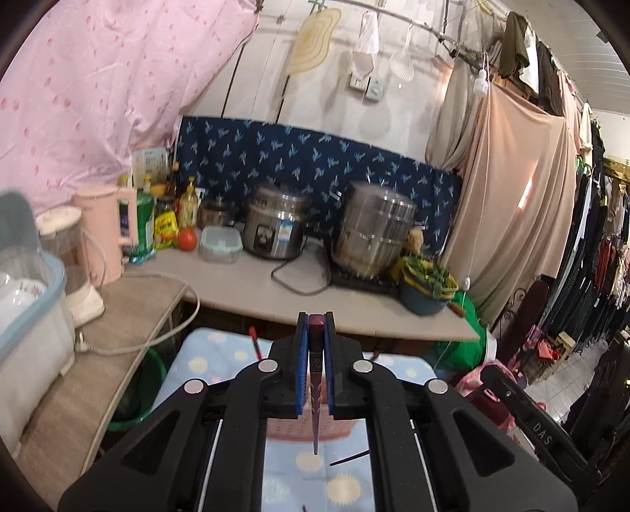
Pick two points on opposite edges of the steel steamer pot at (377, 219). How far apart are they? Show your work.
Actual span ≈ 32.8 cm
Edges: (356, 275), (377, 185)
Span in pixels = √((377 - 356)² + (275 - 185)²) = 92 px
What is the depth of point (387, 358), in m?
0.619
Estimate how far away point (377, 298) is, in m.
0.866
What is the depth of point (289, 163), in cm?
103.3
